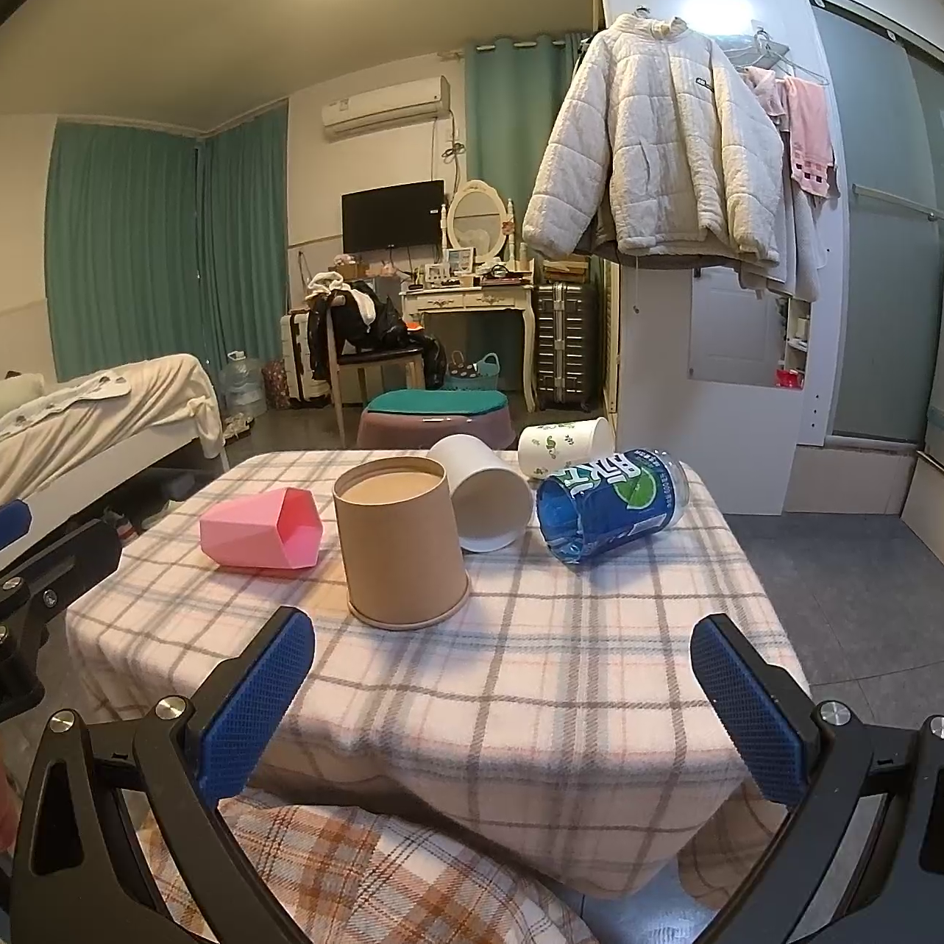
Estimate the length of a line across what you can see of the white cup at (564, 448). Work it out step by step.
Physical span: about 9.7 cm
Edge pixels: (518, 454), (615, 442)
Span in pixels = sqrt((615 - 518)^2 + (454 - 442)^2) = 98 px
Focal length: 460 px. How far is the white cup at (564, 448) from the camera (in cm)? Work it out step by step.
Depth = focal length * physical span / span in pixels = 460 * 9.7 / 98 = 45.5 cm
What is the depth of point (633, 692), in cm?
22.0
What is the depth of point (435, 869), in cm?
17.4
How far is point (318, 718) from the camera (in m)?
0.206
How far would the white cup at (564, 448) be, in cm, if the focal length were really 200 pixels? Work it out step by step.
Depth = focal length * physical span / span in pixels = 200 * 9.7 / 98 = 19.8 cm
